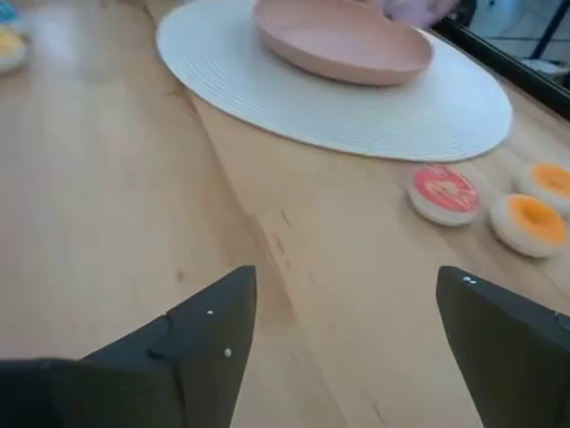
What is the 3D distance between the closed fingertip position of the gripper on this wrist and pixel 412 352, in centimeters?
9.3

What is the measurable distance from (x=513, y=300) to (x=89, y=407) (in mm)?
79

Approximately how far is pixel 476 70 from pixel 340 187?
1.019 feet

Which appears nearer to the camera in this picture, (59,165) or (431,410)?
(431,410)

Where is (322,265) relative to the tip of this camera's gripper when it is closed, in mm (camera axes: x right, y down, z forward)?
(1, 8, 100)

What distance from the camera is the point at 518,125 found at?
1.208 ft

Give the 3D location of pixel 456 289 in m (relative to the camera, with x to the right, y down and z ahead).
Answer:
(0.042, 0.019, 0.092)

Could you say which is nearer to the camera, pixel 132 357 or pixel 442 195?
pixel 132 357

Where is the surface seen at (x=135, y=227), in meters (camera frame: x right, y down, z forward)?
(-0.078, 0.007, 0.209)

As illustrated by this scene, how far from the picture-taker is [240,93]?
318mm

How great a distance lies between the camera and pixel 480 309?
0.268ft

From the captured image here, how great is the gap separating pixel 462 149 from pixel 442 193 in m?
0.094

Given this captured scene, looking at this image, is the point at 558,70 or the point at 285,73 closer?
the point at 285,73

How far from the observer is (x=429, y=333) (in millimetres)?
186

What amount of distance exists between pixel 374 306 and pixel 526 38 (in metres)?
3.873

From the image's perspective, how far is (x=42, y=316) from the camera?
168 mm

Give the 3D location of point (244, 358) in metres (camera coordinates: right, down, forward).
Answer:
(-0.010, 0.035, 0.094)

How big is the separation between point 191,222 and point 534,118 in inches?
14.82

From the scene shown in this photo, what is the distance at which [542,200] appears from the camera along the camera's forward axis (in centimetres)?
26.3

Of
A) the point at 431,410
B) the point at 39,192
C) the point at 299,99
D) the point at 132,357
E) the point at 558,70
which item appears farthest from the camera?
the point at 558,70

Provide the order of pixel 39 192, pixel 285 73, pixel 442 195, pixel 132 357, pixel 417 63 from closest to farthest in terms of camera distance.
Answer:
pixel 132 357 → pixel 39 192 → pixel 442 195 → pixel 285 73 → pixel 417 63

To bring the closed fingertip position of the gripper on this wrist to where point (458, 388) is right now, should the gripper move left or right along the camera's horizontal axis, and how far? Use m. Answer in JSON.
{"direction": "right", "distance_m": 0.059}

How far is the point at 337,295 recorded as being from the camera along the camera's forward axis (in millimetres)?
195

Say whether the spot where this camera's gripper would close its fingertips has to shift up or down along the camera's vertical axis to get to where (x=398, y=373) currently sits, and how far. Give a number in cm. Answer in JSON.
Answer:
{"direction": "down", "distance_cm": 5.2}

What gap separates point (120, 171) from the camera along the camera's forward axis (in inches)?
9.34

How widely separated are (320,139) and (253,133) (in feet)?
0.161

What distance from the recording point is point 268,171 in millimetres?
257
